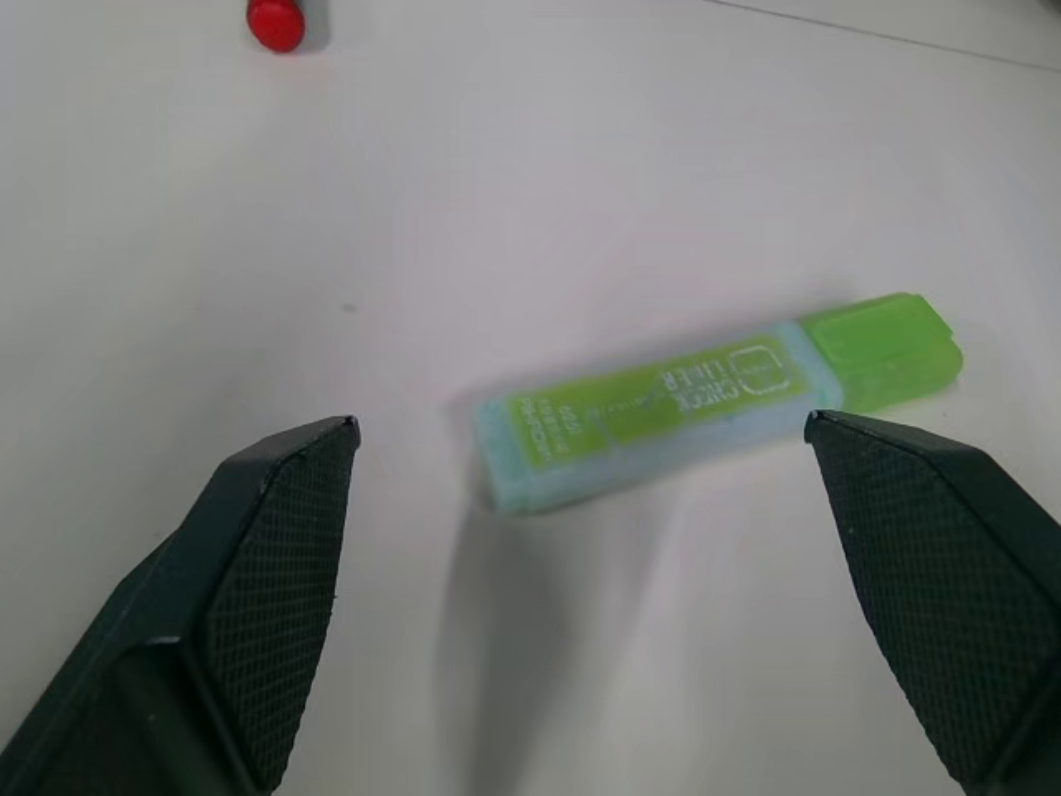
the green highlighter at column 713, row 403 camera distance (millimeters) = 141
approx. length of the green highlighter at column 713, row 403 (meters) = 0.117
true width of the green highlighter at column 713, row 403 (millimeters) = 25
